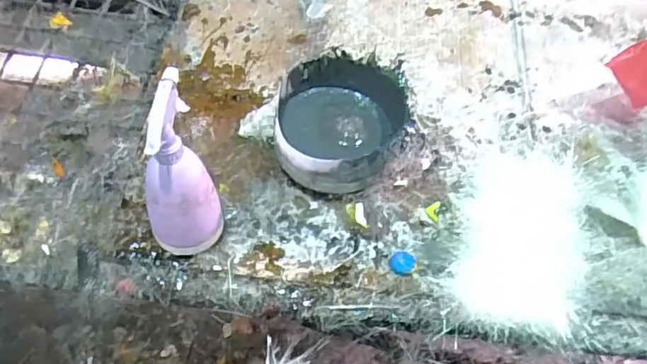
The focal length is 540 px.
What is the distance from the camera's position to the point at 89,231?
681mm

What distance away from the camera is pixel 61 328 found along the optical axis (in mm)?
1315

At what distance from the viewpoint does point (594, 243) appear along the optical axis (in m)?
0.68

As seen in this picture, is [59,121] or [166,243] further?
[59,121]

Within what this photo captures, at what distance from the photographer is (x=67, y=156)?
741mm

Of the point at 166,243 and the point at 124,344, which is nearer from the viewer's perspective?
the point at 166,243

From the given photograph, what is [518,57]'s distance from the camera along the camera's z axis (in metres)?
0.84

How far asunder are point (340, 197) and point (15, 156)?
448 mm

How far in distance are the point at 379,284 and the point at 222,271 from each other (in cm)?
19.2

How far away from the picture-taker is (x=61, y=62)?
2.710 ft

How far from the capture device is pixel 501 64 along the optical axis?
2.756 feet

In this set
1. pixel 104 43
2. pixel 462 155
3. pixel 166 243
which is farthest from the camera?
pixel 104 43

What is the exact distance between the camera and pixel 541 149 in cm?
75.0

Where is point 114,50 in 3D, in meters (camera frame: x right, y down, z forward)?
(-0.327, -0.205, 0.840)

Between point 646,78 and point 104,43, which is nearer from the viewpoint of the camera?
point 646,78

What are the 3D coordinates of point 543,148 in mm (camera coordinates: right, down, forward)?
(307, -47, 752)

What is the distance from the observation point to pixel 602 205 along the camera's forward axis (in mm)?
702

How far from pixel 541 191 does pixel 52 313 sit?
1181mm

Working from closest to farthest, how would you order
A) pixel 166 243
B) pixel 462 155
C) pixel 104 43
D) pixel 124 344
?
pixel 166 243 → pixel 462 155 → pixel 104 43 → pixel 124 344

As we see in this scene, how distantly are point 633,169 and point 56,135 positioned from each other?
804 millimetres

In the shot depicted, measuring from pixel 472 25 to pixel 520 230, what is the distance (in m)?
0.38

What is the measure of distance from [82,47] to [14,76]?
0.11 m

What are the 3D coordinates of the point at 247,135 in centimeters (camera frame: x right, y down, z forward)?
(-10.9, -6.6, 76.7)
